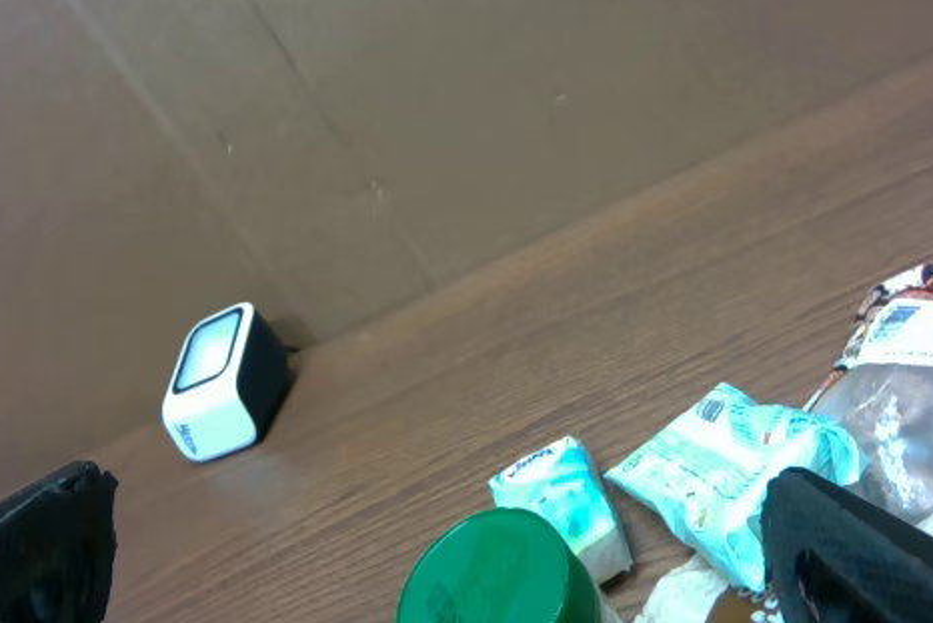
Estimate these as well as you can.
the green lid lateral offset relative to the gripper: 0.5 inches to the right
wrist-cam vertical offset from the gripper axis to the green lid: 4.5 inches down
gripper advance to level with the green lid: 3.2 inches
